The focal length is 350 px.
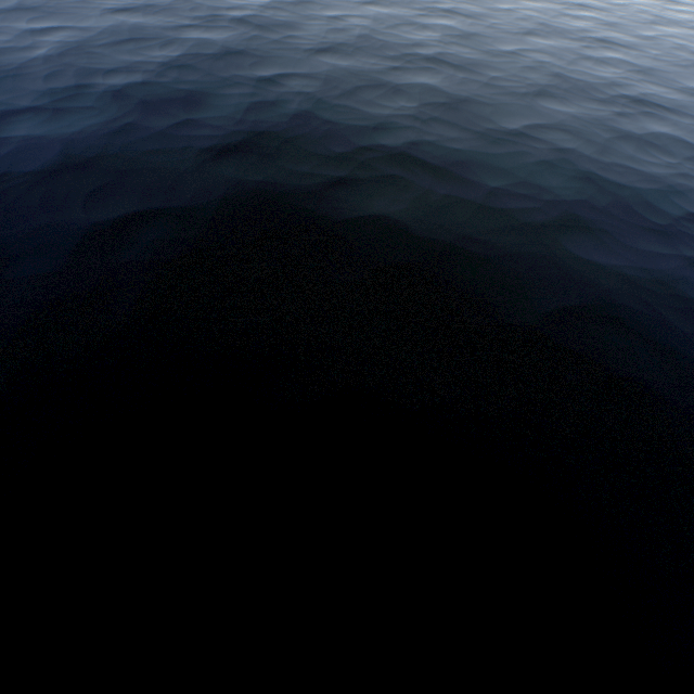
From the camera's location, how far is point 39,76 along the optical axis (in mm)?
24094

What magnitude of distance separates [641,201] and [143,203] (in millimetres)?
29291

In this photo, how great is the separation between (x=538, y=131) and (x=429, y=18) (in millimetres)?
28694

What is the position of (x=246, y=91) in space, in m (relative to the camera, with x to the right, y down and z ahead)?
(-7.47, -19.01, 25.83)

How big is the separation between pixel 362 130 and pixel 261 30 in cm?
2116

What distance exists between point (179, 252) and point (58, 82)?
20.2 meters

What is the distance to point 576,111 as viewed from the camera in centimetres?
2970

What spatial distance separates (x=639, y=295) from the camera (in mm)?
16844

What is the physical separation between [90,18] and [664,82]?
56.9 metres

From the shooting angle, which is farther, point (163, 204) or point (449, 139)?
point (449, 139)

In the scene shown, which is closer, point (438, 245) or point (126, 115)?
point (438, 245)

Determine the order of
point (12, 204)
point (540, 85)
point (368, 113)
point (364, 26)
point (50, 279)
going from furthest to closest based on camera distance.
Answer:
point (364, 26) > point (540, 85) > point (368, 113) > point (12, 204) > point (50, 279)

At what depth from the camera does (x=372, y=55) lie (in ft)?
108

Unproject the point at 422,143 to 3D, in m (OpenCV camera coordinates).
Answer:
(5.13, -13.84, 23.62)

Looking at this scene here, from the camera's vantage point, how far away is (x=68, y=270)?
14.4 metres

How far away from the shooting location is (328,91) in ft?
89.0

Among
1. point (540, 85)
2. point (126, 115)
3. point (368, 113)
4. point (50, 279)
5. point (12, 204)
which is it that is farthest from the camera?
point (540, 85)

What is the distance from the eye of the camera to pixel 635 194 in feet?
73.6

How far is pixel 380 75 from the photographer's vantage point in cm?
3017

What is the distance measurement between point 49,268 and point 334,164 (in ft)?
51.0

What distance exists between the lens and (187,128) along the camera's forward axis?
22.0 meters

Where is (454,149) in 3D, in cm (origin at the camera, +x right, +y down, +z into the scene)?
(736, -1350, 2367)

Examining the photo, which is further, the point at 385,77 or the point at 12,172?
the point at 385,77
